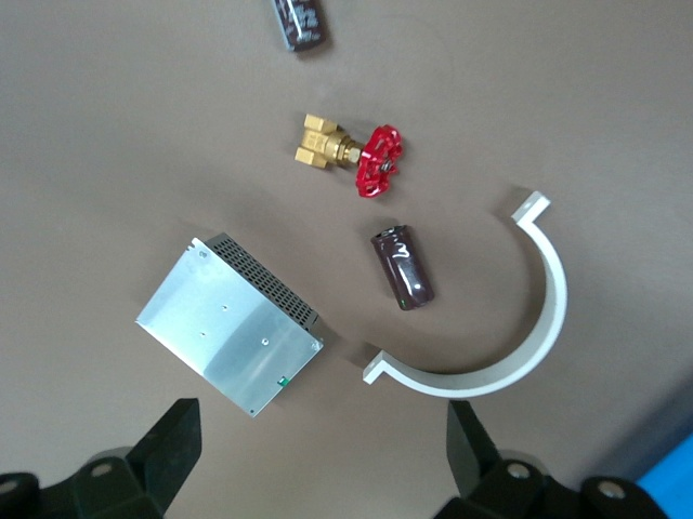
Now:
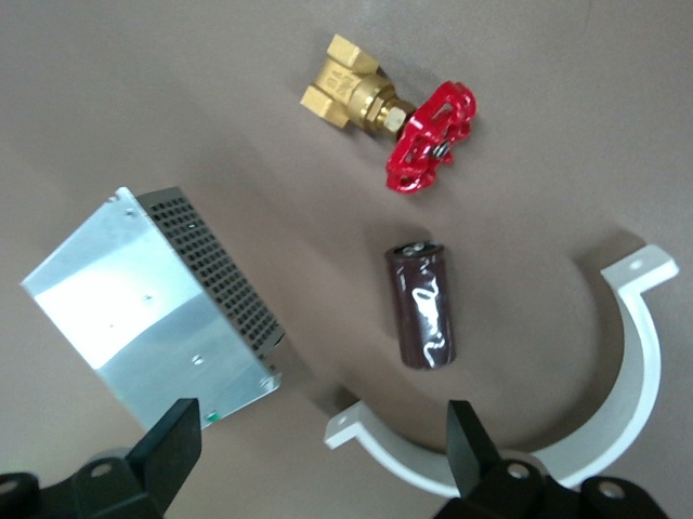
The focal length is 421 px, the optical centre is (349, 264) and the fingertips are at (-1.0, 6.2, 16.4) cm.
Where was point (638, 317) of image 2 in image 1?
[536, 237]
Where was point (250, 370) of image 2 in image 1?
[302, 339]
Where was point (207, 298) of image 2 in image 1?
[263, 297]
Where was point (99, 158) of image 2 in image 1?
[168, 226]
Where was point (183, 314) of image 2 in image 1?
[250, 312]
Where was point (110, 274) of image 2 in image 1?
[197, 298]
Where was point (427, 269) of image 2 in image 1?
[398, 241]
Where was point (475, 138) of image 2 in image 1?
[408, 153]
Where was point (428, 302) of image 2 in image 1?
[405, 263]
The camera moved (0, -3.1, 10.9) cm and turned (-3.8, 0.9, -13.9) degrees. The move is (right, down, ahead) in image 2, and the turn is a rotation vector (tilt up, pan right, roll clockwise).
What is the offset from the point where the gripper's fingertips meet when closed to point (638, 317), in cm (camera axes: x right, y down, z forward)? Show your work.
In image 1: (536, 237)
Lens distortion: small
With the camera's turn undone = (536, 237) rotated by (3.8, -0.9, 13.9) degrees = (533, 254)
Shift in x = 533 - 638 = -105 px
Pixels from centre = 533 - 349 = 184 px
Depth = (focal length × move right - pixels from centre × move ahead) / shift = (421 × 0 - 184 × 10.9) / (-105) = (0 - 2005.6) / (-105) = -2005.6 / (-105) = 19.1 cm
Right of the camera = (x - centre x) × depth / focal length = (638 - 349) × 19.1 / 421 = 13.1 cm
Down from the camera = (y - centre y) × depth / focal length = (317 - 264) × 19.1 / 421 = 2.4 cm
From the fingertips = (right, down, depth) - fingertips = (13.1, 2.4, 19.1) - (-1.0, 6.2, 16.4) = (14.1, -3.8, 2.7) cm
If I closed now, would that point be between the fingertips? no
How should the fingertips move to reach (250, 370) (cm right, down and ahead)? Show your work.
In image 1: (302, 339)
Lens distortion: small
With the camera's turn undone = (302, 339) rotated by (3.8, -0.9, 13.9) degrees = (283, 297)
Shift in y = 297 - 370 = -73 px
Pixels from centre = 297 - 264 = 33 px
Depth = (focal length × move down - pixels from centre × move ahead) / shift = (421 × (-3.1) - 33 × 10.9) / (-73) = (-1305.1 - 359.7) / (-73) = -1664.8 / (-73) = 22.8 cm
Right of the camera = (x - centre x) × depth / focal length = (250 - 349) × 22.8 / 421 = -5.4 cm
Down from the camera = (y - centre y) × depth / focal length = (370 - 264) × 22.8 / 421 = 5.7 cm
From the fingertips = (right, down, depth) - fingertips = (-5.4, 5.7, 22.8) - (-1.0, 6.2, 16.4) = (-4.4, -0.5, 6.4) cm
If I closed now, would that point be between the fingertips? no
